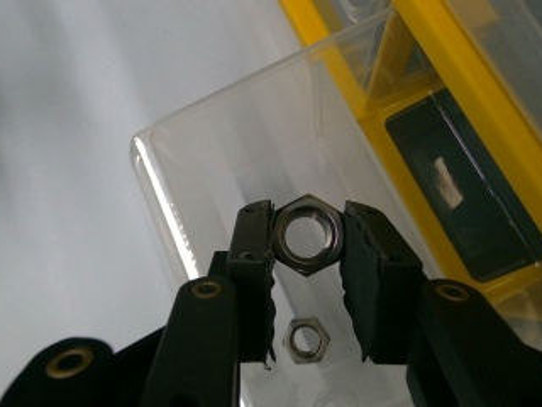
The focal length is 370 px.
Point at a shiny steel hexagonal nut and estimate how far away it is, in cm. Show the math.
Location: (307, 207)
Edge pixels: (308, 195), (308, 275)
Size in pixels = 275 - 195 = 80 px
Physical size ≈ 2.6 cm
Depth = focal length * physical size / size in pixels = 370 * 2.6 / 80 = 12.0 cm
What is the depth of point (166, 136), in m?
0.141
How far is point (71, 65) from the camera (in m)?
0.270
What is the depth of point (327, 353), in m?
0.206
